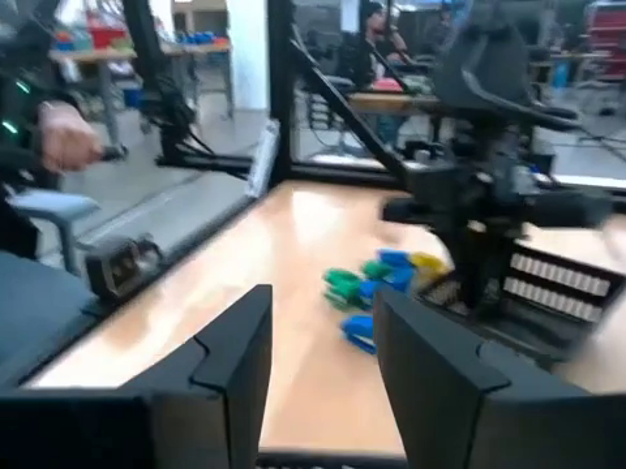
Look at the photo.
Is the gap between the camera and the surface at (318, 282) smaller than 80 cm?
Yes.
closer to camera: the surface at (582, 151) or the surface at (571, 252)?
surface at (571, 252)
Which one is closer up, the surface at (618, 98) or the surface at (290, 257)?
surface at (290, 257)
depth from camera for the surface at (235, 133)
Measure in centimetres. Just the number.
363.4
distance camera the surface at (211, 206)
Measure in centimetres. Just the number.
65.4
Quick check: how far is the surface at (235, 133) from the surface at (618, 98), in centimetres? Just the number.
338.4
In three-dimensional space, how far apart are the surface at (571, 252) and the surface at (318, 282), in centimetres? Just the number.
31.4
